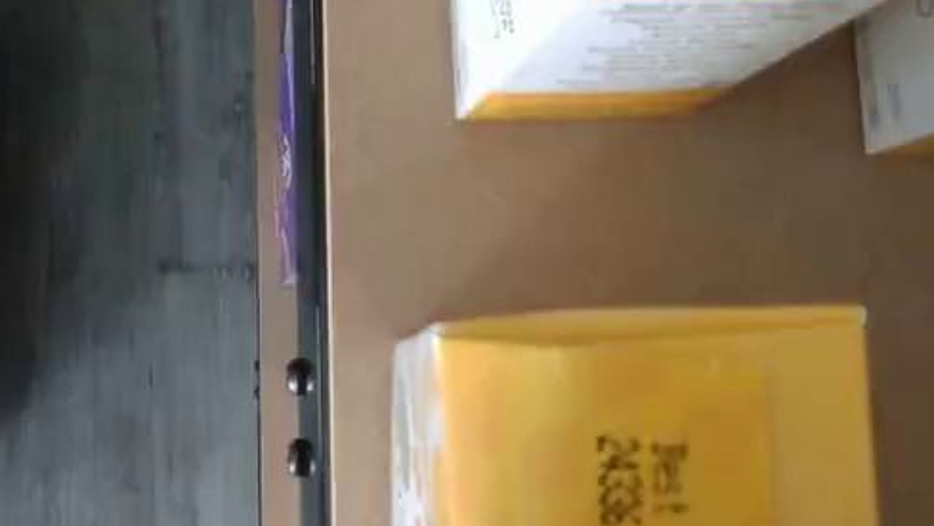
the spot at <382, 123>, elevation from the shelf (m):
0.000
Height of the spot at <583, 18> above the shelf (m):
0.082
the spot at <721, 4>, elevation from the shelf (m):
0.089
